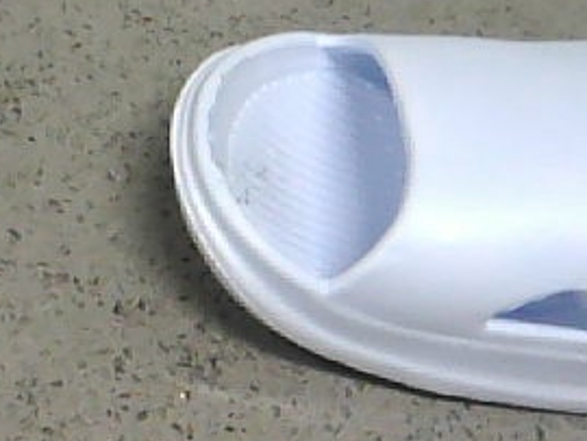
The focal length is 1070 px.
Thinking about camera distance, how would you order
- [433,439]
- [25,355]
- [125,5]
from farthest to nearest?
[125,5] > [433,439] > [25,355]

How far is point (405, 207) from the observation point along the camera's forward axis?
0.23 m

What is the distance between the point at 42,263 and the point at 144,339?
0.03 metres

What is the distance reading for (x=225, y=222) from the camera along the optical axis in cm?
22.1

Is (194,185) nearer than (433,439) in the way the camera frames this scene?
Yes

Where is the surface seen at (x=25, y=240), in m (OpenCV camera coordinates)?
(-0.060, 0.004, 0.236)

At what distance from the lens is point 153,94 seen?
10.90 inches

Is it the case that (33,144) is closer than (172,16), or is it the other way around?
(33,144)

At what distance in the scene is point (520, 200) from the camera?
0.24m

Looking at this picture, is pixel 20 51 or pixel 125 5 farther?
pixel 125 5

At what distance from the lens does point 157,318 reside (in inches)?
9.38

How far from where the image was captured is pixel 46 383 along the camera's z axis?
218mm

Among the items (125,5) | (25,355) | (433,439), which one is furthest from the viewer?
(125,5)

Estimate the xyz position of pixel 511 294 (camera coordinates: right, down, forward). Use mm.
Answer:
(47, 16, 234)

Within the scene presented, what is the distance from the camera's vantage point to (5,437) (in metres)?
0.21

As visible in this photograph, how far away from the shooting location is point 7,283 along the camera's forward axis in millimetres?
228

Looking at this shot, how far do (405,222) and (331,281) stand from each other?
0.02 meters

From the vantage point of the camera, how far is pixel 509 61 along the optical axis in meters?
0.27

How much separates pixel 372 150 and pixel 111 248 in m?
0.07

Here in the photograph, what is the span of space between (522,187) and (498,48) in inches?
1.87

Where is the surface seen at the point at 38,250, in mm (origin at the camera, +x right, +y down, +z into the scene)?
(-57, 7, 235)

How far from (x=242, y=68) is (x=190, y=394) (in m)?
0.08
